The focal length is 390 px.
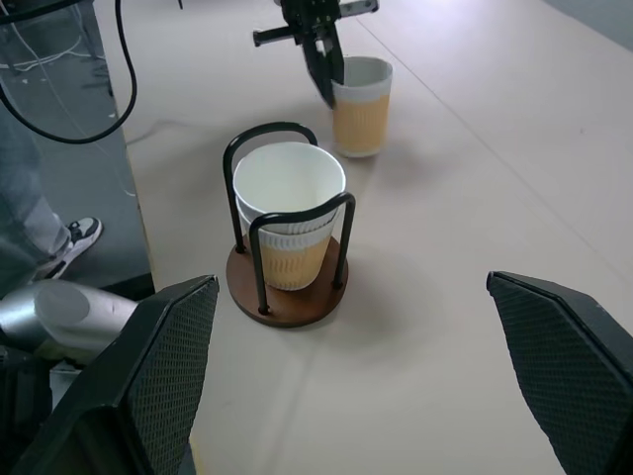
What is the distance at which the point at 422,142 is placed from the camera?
0.446m

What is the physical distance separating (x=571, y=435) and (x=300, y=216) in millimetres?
169

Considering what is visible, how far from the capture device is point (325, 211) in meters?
0.226

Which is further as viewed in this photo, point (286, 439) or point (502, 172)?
point (502, 172)

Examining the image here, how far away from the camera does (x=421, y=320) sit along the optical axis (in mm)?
312

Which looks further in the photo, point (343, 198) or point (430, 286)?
point (430, 286)

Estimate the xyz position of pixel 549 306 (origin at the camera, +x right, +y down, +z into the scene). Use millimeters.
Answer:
(47, 14, 78)

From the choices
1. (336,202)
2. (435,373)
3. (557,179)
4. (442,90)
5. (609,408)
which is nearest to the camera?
(609,408)

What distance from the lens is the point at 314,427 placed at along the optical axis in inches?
10.29

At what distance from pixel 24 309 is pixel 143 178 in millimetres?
201

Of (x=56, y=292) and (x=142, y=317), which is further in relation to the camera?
(x=56, y=292)

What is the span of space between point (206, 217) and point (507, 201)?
11.79 inches

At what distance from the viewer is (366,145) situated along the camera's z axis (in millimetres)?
411

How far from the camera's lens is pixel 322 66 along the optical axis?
0.364m

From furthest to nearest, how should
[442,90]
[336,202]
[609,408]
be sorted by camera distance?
[442,90]
[336,202]
[609,408]

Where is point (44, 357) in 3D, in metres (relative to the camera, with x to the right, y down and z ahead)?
(-0.301, 0.132, 0.430)

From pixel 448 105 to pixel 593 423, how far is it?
491 mm

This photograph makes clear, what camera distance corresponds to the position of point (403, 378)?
0.284 metres

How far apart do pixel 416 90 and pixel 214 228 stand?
0.333m

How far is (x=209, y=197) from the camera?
38.1 centimetres

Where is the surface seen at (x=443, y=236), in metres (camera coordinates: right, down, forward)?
(0.121, -0.003, 0.363)

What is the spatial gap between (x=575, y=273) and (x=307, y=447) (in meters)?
0.276

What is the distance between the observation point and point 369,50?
0.575m
